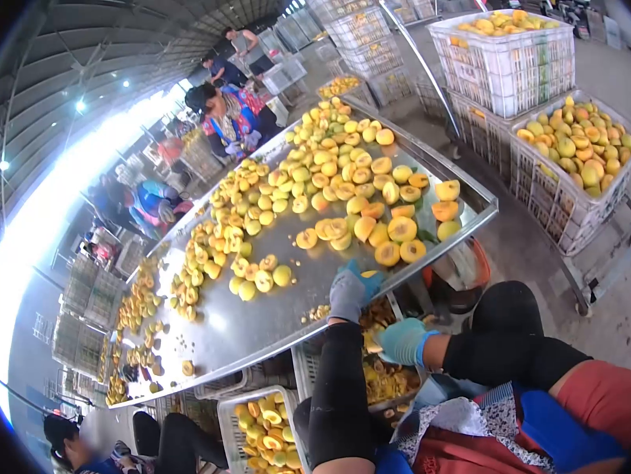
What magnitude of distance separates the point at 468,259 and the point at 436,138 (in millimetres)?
839

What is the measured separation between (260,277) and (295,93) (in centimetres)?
314.9

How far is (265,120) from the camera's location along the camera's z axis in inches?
57.57

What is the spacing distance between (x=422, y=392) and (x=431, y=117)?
152.3 centimetres

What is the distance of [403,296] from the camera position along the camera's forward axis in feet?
2.459

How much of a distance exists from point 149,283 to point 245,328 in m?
1.044

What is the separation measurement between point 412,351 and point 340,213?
0.512m

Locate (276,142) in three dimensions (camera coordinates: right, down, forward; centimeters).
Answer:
(-22.7, -53.0, 128.7)

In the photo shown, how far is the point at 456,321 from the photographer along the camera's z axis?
2.306 feet

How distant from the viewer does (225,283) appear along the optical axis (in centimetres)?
84.5

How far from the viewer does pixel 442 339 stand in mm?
321

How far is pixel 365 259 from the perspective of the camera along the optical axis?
584mm

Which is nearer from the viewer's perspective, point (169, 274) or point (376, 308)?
point (376, 308)

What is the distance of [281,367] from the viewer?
0.969 metres

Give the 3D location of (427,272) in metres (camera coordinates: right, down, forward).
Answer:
(0.346, 0.111, 0.691)

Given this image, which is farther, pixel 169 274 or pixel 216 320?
pixel 169 274

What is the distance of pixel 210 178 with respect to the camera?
310.0cm

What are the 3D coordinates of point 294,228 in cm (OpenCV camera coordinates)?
(-7.0, -3.0, 82.5)

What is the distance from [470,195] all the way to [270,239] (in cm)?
65.6

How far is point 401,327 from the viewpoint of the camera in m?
0.394
